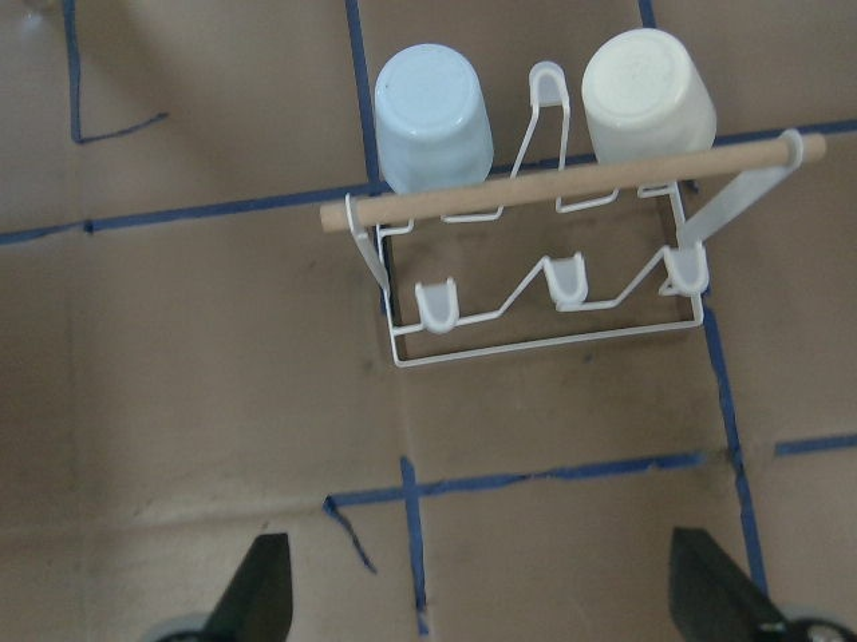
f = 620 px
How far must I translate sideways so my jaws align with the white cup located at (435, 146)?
From here, 0.4 in left.

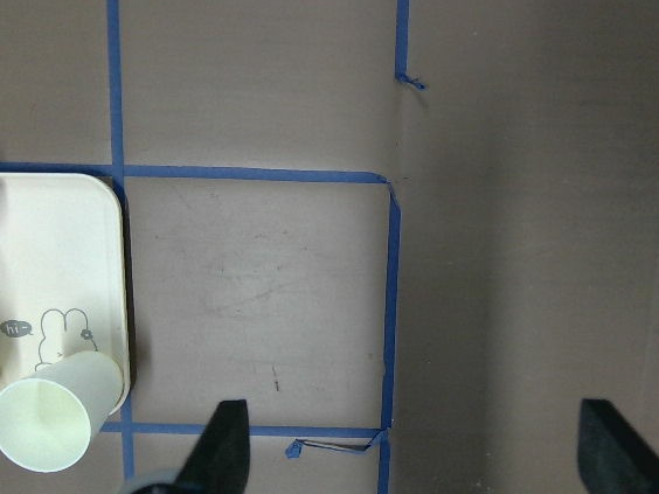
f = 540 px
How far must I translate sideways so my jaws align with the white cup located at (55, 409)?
From here, 11.7 in left.

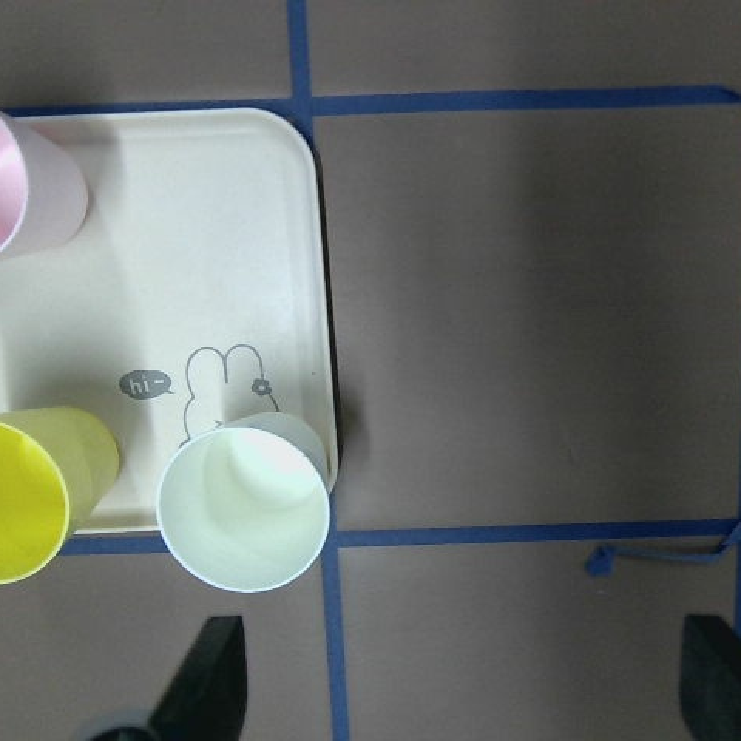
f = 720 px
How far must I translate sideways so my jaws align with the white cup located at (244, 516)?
From here, 4.1 in left.

